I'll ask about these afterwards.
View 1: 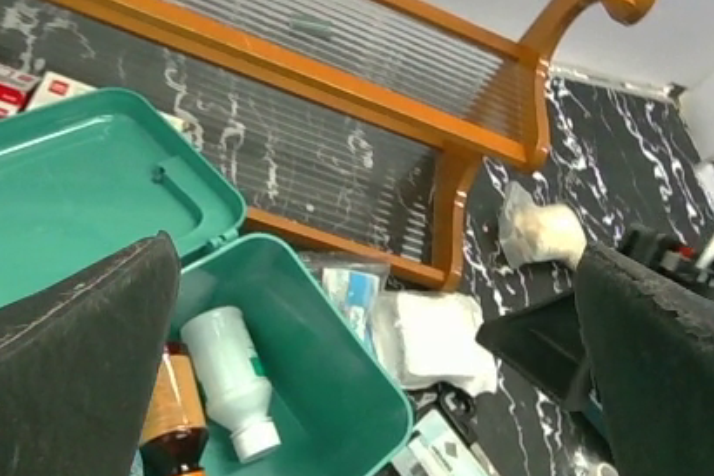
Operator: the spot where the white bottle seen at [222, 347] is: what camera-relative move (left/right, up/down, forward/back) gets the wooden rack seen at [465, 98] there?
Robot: Left 17.6 cm, down 17.8 cm, back 10.4 cm.
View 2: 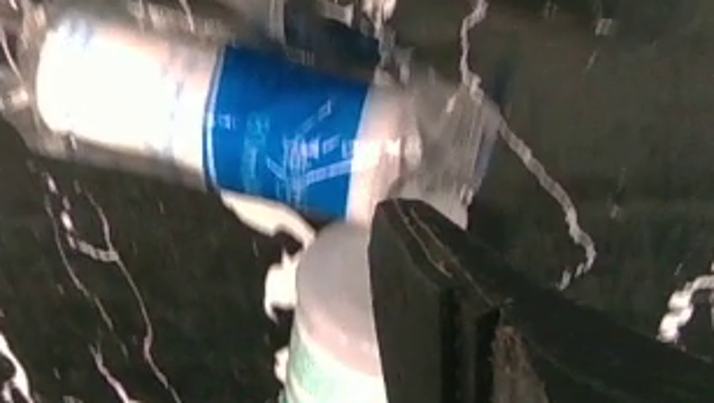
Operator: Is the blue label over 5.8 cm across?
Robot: No.
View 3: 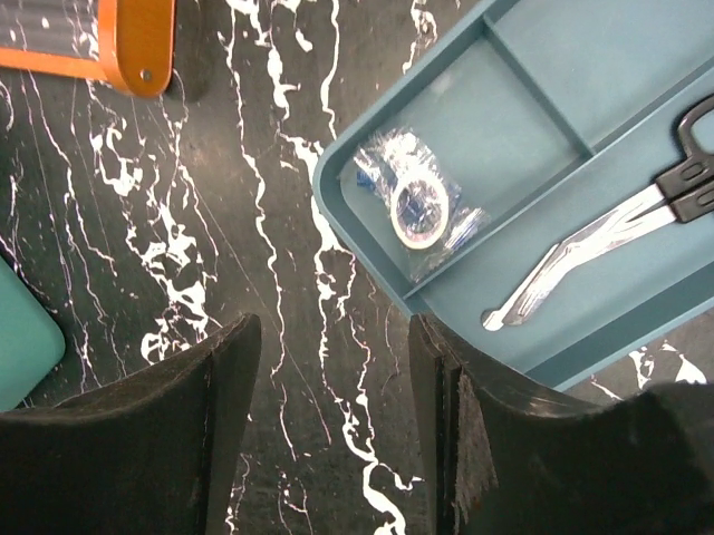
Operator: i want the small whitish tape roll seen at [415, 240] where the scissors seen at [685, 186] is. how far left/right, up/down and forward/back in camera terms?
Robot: Right 11.3 cm, up 2.1 cm, back 2.8 cm.
